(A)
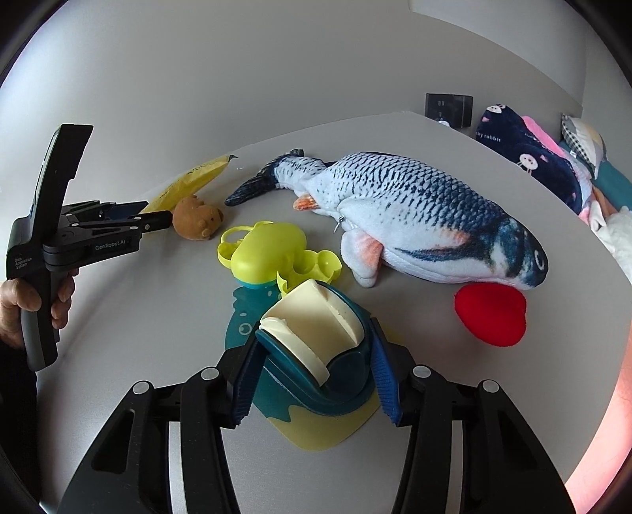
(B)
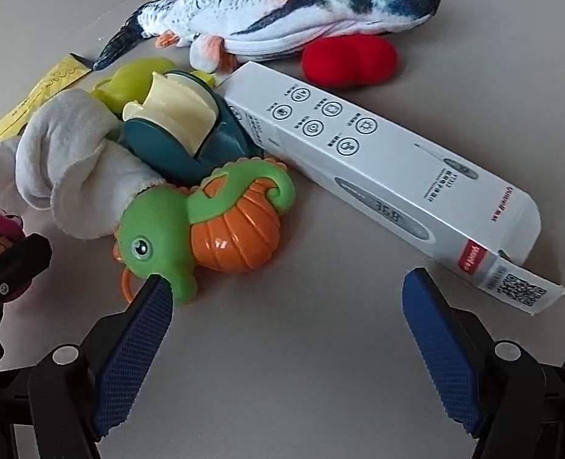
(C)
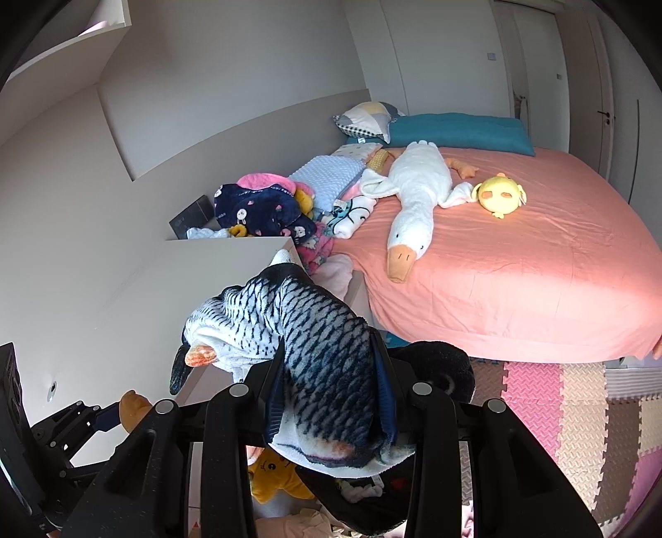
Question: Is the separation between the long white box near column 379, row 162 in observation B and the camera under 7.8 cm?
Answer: no

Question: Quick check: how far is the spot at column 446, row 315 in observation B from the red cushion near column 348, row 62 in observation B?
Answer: about 12.3 cm

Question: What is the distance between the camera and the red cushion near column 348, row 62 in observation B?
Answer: about 15.9 cm

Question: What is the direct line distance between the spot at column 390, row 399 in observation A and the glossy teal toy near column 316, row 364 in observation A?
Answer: about 2.9 cm

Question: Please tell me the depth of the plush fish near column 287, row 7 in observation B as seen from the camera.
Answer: about 15.9 cm

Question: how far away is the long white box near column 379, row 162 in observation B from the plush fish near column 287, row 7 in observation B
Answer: about 9.6 cm

